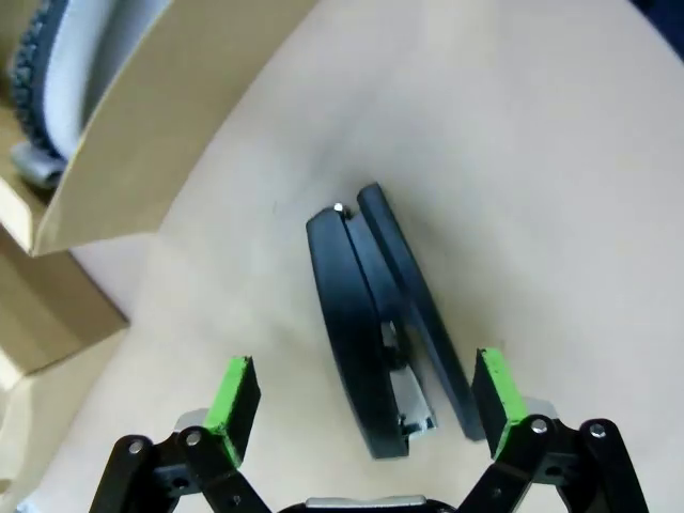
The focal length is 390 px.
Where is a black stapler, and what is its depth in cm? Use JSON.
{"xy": [374, 294], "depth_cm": 14.9}
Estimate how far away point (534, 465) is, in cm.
7.9
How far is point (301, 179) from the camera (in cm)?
17.2
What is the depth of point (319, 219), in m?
0.146
